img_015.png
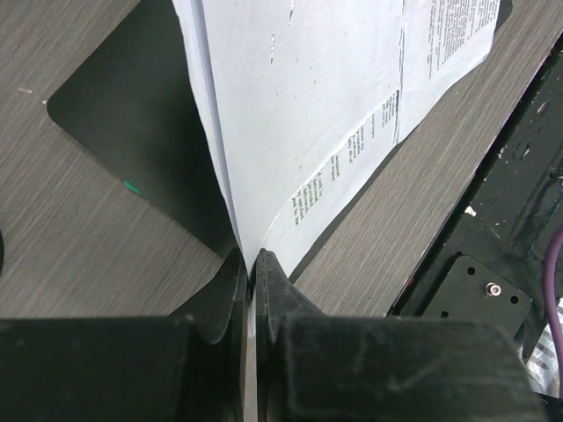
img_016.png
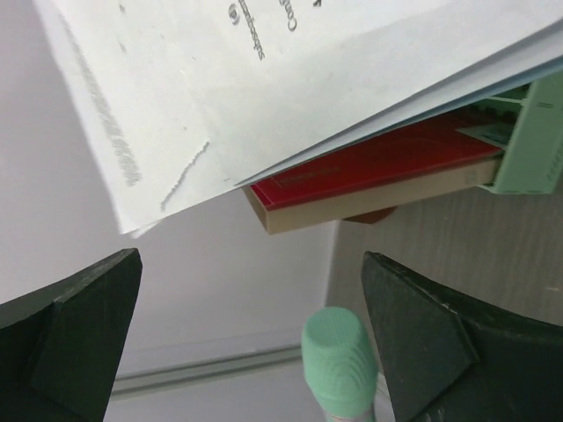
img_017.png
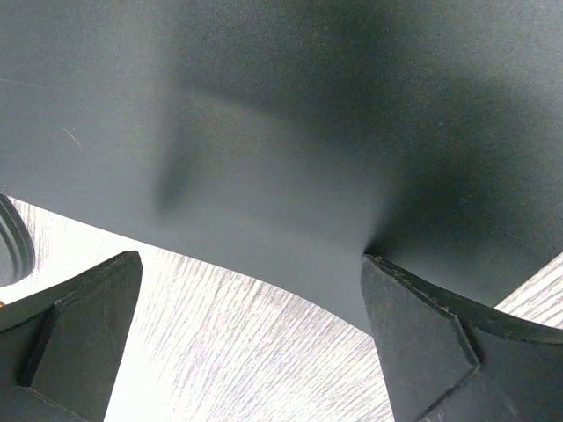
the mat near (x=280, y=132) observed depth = 14 cm
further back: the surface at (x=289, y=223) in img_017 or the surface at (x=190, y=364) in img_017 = The surface at (x=190, y=364) in img_017
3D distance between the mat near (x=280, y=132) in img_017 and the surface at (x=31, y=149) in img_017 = 14 cm
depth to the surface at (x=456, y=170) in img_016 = 34 cm
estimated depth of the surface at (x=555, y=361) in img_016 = 6 cm
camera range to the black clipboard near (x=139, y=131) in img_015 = 29 cm
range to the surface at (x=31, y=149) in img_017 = 19 cm
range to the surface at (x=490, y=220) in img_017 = 13 cm
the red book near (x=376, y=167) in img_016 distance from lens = 32 cm
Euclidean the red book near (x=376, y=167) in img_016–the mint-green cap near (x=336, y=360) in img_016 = 17 cm
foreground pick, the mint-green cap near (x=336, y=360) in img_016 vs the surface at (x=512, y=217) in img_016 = The mint-green cap near (x=336, y=360) in img_016
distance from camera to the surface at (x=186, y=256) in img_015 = 29 cm
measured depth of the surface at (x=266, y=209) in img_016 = 28 cm
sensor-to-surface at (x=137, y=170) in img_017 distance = 17 cm
